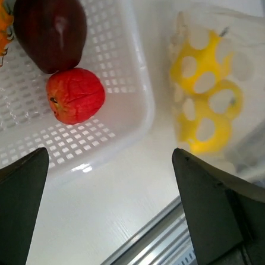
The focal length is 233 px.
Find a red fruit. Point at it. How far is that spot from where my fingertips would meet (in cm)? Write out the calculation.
Where the fingertips would meet: at (111, 154), depth ≈ 14.9 cm
Red fruit: at (75, 95), depth ≈ 25.3 cm
Ahead = object depth - fingertip depth = 25.3 - 14.9 = 10.4 cm
Right of the fingertips ≈ -4.1 cm
Down from the fingertips ≈ -5.0 cm
Straight-line distance = √(ahead² + right² + down²) = √(10.4² + (-4.1)² + (-5.0)²) = 12.2 cm
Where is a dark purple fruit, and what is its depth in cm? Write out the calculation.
Position in the image: (50, 27)
Edges: (18, 41), (86, 18)
Apparent size = √((86 - 18)² + (41 - 18)²) = 72 px
Real size ≈ 7.4 cm
Distance = focal length · real size / apparent size = 233 · 7.4 / 72 = 23.9 cm
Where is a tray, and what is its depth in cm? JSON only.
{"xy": [120, 122], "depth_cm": 27.1}
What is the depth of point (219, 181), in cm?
9.2
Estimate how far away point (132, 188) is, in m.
0.40
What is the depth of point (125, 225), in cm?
41.1
